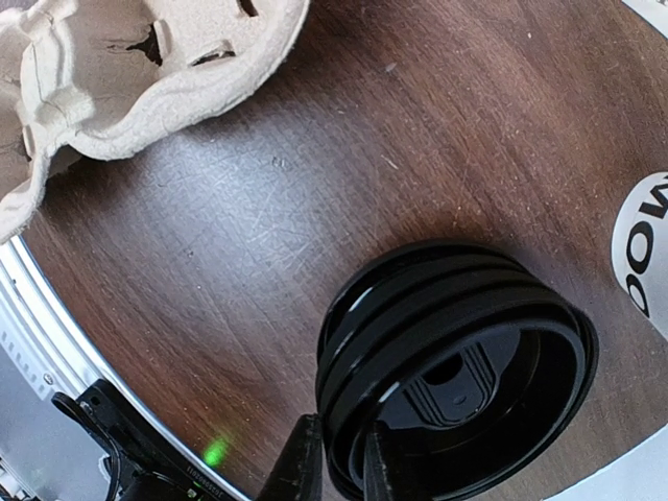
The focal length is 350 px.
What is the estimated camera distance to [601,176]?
0.115 meters

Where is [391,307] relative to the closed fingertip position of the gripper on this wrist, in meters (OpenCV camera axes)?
(0.014, -0.037, 0.009)

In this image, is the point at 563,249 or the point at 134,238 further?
the point at 134,238

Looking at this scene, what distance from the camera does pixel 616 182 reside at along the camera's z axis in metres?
0.114

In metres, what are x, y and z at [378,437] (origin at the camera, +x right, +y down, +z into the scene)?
(0.010, 0.047, 0.080)

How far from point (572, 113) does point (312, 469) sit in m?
0.147

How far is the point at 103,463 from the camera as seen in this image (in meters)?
0.220

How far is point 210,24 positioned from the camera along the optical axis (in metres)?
0.116

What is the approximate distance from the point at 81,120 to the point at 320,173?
0.306 ft

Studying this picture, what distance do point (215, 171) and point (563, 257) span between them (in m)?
0.148

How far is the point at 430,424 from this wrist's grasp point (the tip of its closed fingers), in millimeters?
47

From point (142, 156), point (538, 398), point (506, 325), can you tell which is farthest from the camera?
point (142, 156)

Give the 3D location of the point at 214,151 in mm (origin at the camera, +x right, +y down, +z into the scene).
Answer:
(-50, -39, 134)

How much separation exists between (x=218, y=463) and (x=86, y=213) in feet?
0.569

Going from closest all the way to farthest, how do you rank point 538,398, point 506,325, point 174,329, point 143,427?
point 506,325, point 538,398, point 174,329, point 143,427

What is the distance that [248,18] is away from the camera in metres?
0.113

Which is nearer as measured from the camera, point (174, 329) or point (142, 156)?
point (142, 156)

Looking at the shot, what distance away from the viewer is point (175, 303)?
0.520 ft

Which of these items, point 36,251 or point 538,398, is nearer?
point 538,398

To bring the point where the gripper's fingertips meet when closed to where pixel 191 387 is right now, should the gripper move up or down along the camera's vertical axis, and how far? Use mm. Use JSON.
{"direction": "down", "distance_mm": 23}

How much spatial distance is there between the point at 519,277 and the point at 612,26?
0.115m

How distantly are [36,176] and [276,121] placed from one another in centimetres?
10.0

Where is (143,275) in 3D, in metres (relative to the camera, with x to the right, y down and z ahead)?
(-0.097, 0.013, 0.157)

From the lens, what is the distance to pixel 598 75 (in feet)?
0.338

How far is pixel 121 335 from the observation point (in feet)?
0.565

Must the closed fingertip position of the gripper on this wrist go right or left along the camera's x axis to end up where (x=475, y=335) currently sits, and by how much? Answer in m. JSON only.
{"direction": "right", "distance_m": 0.032}

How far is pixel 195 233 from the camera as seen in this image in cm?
14.6
